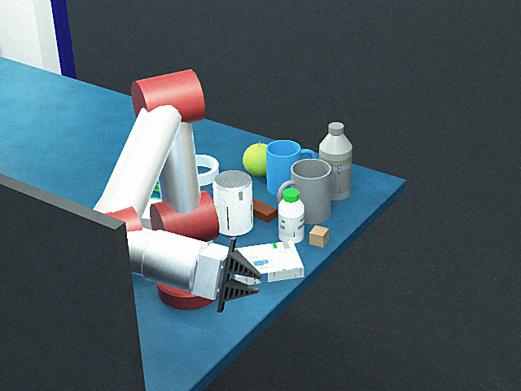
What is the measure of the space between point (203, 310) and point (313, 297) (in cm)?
149.2

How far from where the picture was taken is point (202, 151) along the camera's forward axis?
6.979 feet

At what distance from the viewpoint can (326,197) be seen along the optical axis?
72.96 inches

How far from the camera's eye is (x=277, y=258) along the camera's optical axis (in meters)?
1.737

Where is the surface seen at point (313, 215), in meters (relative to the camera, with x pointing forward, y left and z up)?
(1.859, -0.104, -0.039)

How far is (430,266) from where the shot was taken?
3.239 m

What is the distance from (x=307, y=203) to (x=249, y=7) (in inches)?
143.03

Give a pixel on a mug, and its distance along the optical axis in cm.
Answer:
(311, 188), 182.6 cm

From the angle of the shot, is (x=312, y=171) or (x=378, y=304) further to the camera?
(x=378, y=304)

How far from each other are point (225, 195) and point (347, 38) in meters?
3.269

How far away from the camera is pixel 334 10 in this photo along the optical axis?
17.238 feet

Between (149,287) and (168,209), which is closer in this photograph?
(168,209)

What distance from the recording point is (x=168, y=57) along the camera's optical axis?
15.644 feet

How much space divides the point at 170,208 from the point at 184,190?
0.041 meters

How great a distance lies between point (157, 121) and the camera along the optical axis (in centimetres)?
147.1

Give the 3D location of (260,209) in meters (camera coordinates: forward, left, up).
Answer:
(1.883, 0.001, -0.028)

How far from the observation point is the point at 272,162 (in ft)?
6.321

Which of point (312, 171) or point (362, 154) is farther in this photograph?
point (362, 154)
